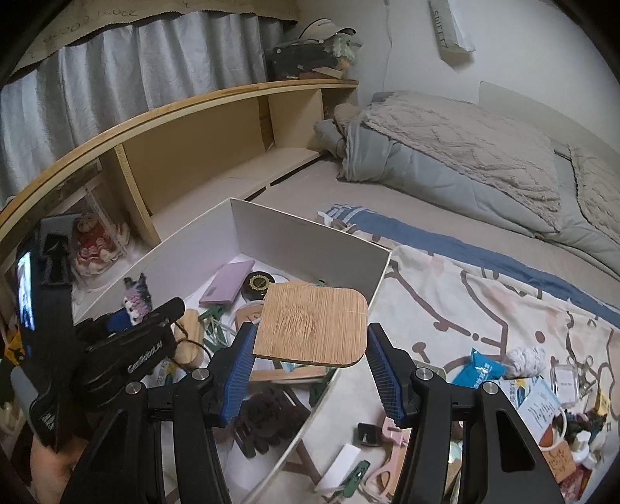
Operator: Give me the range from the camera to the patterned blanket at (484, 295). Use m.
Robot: 0.323 meters
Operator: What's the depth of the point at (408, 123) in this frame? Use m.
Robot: 0.556 meters
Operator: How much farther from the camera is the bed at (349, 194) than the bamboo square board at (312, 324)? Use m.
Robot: 0.505 meters
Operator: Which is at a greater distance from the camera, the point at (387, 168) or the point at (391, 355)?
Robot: The point at (387, 168)
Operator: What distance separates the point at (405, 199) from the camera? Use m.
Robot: 0.601 meters
